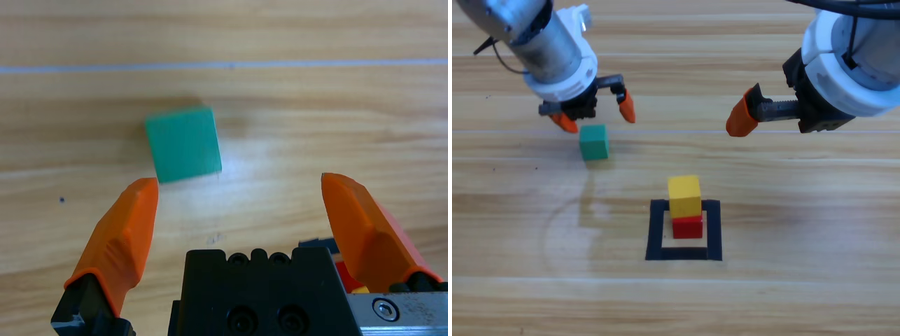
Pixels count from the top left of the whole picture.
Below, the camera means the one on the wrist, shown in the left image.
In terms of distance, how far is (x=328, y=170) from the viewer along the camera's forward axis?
23.6 centimetres

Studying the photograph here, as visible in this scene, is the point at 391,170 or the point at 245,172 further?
the point at 391,170

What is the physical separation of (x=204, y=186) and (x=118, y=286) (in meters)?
0.130

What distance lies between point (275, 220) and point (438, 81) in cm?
18.3

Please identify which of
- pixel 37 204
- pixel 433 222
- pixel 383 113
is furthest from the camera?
pixel 433 222

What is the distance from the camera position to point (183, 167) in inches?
6.59

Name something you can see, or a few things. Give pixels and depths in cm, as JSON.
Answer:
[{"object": "green cube", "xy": [184, 143], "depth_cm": 16.4}]

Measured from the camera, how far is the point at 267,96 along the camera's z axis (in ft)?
0.677

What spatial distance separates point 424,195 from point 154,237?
259mm

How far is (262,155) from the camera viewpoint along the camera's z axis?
8.66 inches

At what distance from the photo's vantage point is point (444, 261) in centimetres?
30.1

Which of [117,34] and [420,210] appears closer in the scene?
[117,34]

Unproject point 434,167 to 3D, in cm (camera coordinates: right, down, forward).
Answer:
(20.1, -0.2, 25.9)

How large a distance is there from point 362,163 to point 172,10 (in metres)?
0.194

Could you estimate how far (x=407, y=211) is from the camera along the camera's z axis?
26.9cm

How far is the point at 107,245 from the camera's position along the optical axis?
0.090 metres

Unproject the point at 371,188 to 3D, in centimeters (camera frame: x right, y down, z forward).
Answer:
(13.6, 1.6, 25.1)

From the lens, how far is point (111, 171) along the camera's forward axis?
0.199 metres
